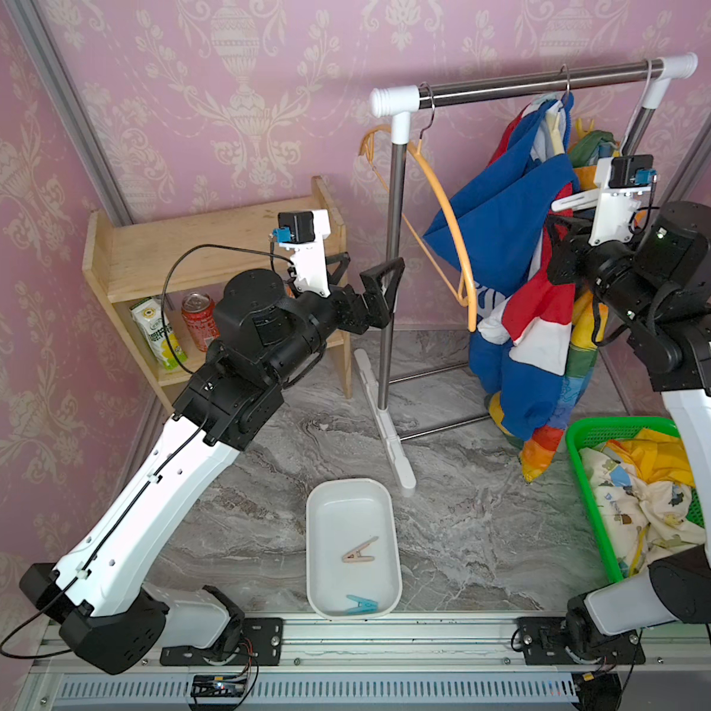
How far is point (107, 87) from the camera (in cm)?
80.4
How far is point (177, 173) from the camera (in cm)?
93.1
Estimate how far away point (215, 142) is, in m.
0.88
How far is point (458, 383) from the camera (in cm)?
110.2
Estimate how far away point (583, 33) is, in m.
0.73
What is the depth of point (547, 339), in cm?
62.1
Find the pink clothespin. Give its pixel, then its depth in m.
(354, 556), 0.838 m
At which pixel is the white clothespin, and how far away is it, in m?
(323, 551), 0.852 m
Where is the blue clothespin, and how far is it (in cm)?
(362, 606), 78.8 cm
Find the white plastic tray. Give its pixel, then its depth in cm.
(354, 546), 85.2 cm
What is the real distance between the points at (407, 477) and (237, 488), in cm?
36.0
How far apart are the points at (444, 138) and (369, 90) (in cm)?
40.0
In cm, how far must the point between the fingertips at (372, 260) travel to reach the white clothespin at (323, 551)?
57.8
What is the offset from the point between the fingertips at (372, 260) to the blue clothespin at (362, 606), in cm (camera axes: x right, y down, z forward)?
-1.3, 56.4, 22.6
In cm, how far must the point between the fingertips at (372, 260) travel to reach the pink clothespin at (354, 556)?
56.7
